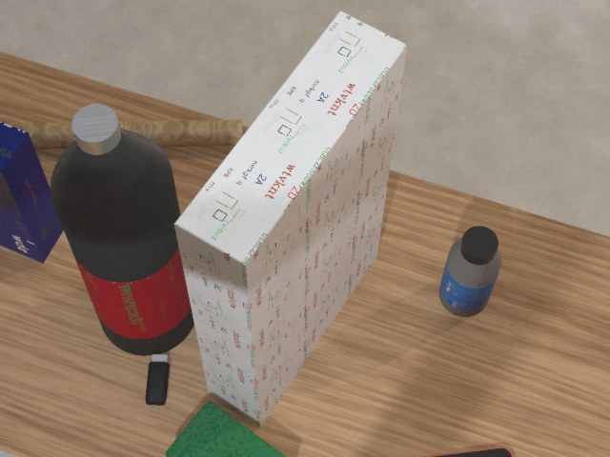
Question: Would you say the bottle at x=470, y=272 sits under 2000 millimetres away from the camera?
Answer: Yes.

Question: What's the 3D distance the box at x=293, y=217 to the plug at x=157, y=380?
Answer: My estimate is 316 millimetres.

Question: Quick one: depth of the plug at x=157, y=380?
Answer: Depth: 995 millimetres.

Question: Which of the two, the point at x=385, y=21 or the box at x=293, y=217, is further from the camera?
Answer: That's the point at x=385, y=21.

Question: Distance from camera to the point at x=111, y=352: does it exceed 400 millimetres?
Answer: Yes.

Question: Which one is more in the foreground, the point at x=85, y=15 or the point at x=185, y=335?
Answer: That would be the point at x=185, y=335.

